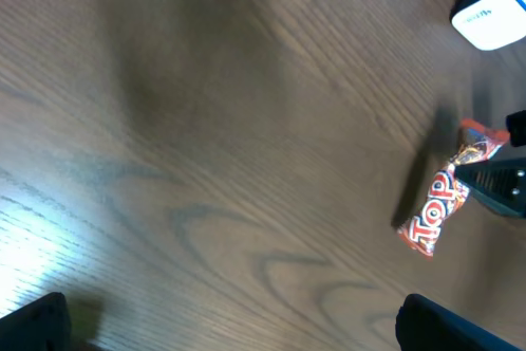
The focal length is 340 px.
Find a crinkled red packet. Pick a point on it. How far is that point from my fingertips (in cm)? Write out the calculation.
Where the fingertips would meet: pixel (228, 312), depth: about 9.5 cm
Crinkled red packet: pixel (418, 232), depth: about 41.9 cm
Forward = object depth - fingertip depth = 41.9 - 9.5 = 32.4 cm
Right of the fingertips: about 23.0 cm
Down from the fingertips: about 1.6 cm
Straight-line distance = sqrt(forward^2 + right^2 + down^2) = sqrt(32.4^2 + 23.0^2 + 1.6^2) = 39.8 cm
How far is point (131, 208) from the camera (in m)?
0.335
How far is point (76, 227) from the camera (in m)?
0.319
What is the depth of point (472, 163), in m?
0.385
